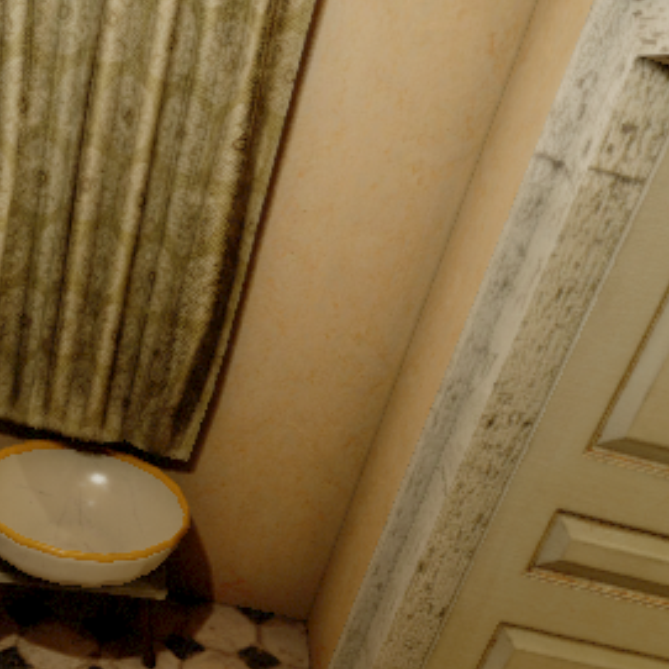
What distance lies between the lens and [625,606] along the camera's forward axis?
2.12m

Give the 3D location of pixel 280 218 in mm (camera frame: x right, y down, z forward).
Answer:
(-185, -350, 2585)

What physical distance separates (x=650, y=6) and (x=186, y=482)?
6.52 feet

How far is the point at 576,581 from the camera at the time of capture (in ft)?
6.89

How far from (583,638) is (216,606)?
4.71ft

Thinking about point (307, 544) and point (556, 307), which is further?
point (307, 544)

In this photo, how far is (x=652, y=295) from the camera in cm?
186

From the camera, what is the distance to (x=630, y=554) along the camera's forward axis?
2.07m

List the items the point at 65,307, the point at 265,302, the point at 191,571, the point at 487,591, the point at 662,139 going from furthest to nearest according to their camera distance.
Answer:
the point at 191,571, the point at 265,302, the point at 65,307, the point at 487,591, the point at 662,139

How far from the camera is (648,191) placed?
1.79 metres

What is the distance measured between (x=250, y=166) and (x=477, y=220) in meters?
0.68

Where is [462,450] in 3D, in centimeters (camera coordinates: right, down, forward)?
(31, 30, 199)

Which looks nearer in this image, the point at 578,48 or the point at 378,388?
the point at 578,48

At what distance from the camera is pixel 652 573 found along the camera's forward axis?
2096mm

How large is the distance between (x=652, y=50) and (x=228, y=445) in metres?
1.77

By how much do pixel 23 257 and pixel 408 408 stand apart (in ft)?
4.26

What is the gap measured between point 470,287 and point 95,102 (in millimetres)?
1192

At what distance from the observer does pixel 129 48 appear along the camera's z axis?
2.32 m

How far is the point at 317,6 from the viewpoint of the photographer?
242 centimetres

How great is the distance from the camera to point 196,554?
2.93 meters

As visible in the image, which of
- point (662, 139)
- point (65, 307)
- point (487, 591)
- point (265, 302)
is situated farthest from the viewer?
point (265, 302)

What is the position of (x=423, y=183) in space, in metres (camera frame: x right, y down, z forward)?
(0.26, -0.45, 2.60)
